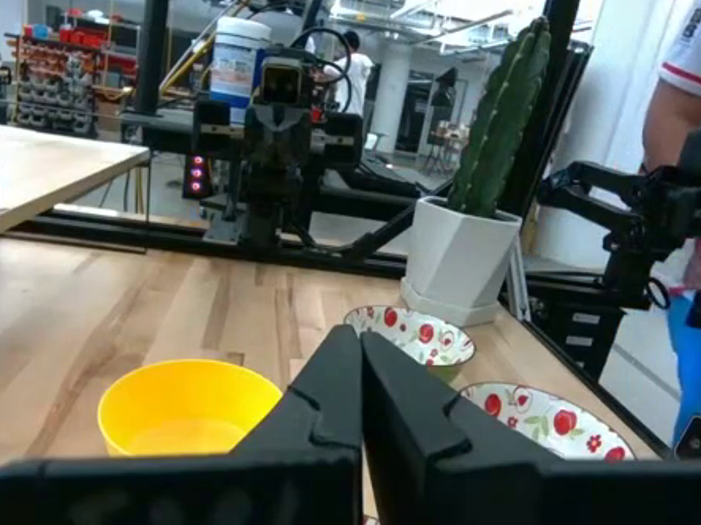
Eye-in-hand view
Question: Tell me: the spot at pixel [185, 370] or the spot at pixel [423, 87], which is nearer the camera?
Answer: The spot at pixel [185, 370].

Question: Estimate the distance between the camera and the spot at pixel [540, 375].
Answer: Roughly 66.1 centimetres.

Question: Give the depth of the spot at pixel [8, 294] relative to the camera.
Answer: Roughly 58.0 centimetres.

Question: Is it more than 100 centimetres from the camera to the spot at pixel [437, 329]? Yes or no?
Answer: No.

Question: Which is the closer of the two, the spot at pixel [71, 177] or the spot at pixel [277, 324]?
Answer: The spot at pixel [71, 177].

